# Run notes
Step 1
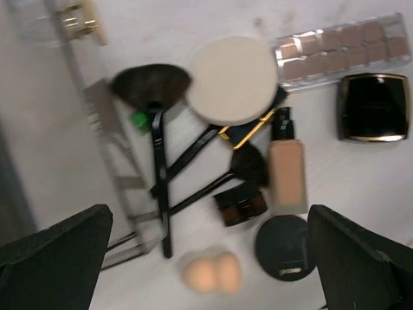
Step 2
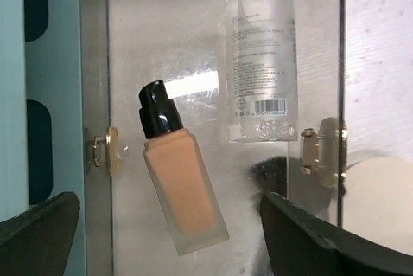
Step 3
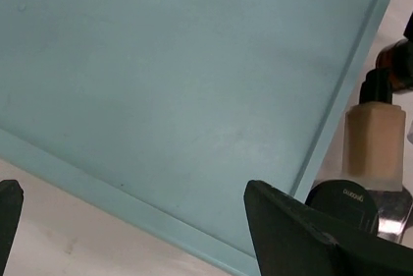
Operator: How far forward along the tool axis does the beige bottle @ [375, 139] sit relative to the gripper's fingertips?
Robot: Approximately 11.0 cm
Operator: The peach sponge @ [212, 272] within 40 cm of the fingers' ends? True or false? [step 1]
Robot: True
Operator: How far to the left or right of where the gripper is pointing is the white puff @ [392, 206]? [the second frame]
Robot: Right 17.7 cm
